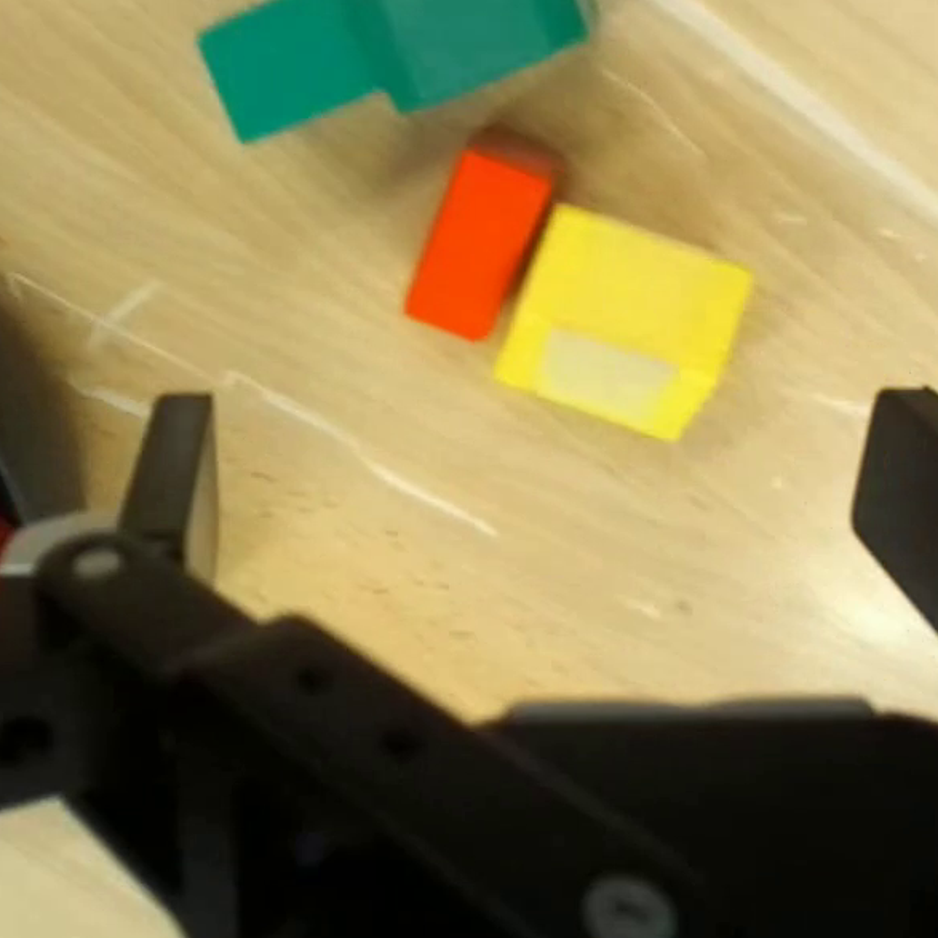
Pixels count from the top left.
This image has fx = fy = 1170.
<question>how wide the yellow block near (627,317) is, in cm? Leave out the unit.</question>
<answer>4.0</answer>
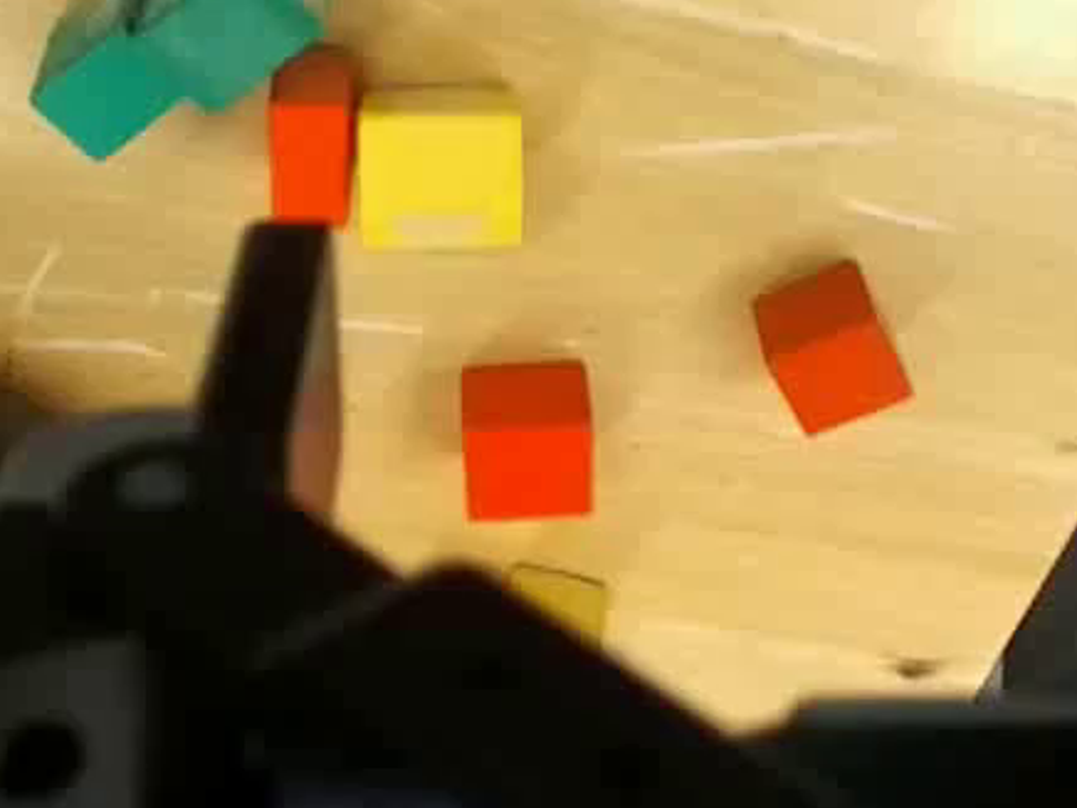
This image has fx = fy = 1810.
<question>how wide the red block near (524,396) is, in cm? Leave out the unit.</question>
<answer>3.5</answer>
